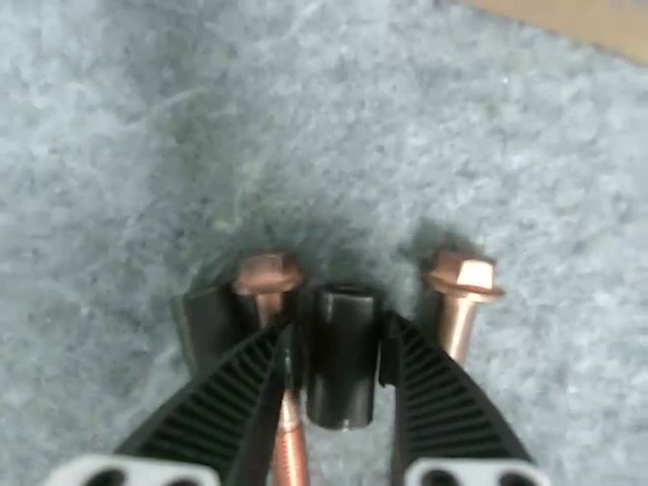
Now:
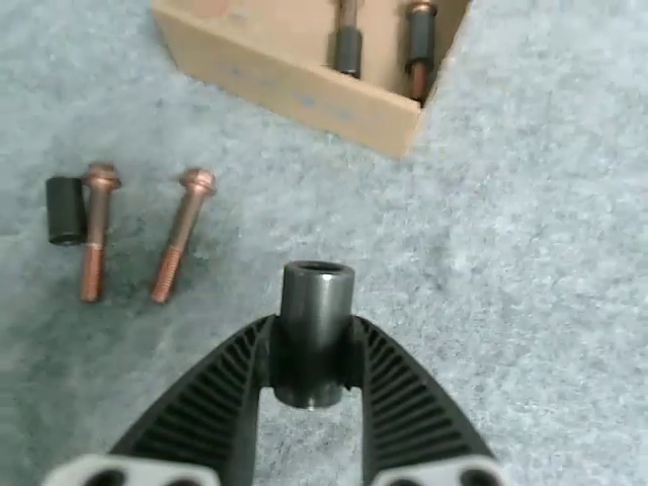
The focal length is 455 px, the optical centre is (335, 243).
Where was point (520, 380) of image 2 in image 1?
out of view
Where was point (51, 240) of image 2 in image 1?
hidden
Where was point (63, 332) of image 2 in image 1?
out of view
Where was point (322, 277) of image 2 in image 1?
moved
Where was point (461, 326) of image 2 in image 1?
out of view
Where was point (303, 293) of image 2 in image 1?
moved
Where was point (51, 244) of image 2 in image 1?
hidden
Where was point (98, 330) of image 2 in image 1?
out of view
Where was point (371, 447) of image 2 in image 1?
on the gripper
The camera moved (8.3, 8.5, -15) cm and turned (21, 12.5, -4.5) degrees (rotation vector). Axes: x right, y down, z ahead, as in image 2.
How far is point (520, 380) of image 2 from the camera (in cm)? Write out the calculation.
Same point in image 1: out of view, so can't triangulate
Depth ≈ 23.4 cm
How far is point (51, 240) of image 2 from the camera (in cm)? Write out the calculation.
Same point in image 1: hidden, so can't triangulate
Depth ≈ 24.0 cm
